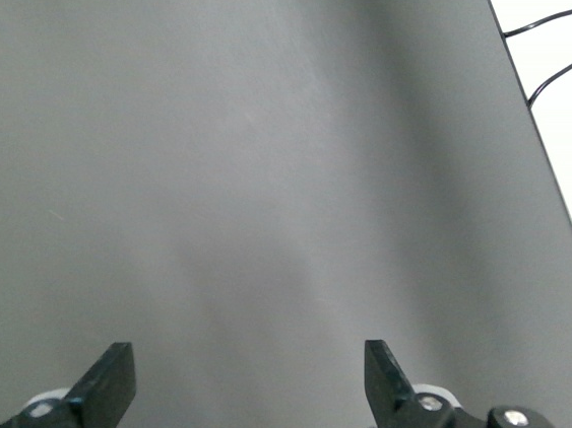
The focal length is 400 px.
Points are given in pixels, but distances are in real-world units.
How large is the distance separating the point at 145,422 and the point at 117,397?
0.43 m

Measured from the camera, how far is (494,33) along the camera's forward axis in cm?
44.2

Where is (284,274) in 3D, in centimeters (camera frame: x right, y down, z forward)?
(-0.2, 7.3, 47.3)

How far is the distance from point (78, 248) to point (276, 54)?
0.34 metres

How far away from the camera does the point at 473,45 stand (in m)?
0.44

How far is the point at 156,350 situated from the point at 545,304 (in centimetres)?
47.2

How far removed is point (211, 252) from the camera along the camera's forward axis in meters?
0.47

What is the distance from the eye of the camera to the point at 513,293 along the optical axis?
0.47 metres

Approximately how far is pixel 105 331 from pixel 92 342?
0.02 m

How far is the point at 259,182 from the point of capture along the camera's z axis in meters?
0.46

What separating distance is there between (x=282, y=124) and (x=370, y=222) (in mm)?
154

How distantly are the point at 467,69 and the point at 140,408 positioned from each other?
0.57 metres

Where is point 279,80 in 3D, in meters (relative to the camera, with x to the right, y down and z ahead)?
(-0.007, -0.154, 0.454)

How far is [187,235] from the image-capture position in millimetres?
472

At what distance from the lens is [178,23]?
0.45m

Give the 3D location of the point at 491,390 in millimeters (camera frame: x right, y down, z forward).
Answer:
(249, 216, 479)

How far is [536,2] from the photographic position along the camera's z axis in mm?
437

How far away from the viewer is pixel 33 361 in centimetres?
48.8
